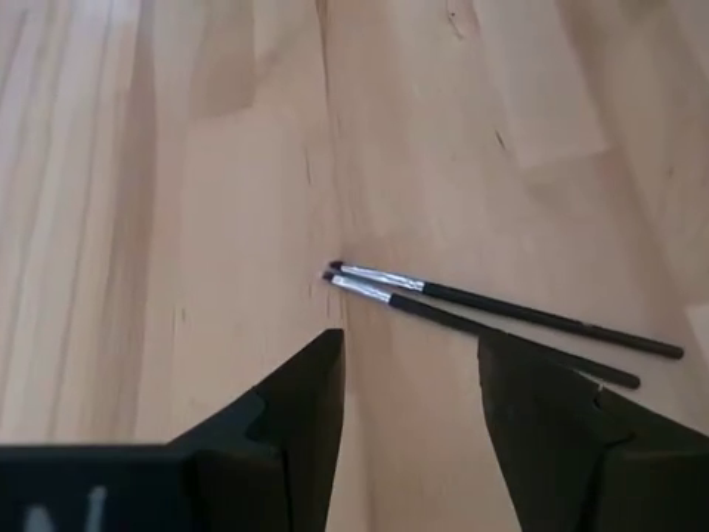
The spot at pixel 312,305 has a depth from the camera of 23.1 centimetres.
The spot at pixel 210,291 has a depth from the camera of 25.1 centimetres.
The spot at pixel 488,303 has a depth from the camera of 20.5 centimetres.
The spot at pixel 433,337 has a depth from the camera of 20.9 centimetres.
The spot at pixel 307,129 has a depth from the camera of 27.3 centimetres.
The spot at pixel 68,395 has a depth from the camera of 25.2 centimetres.
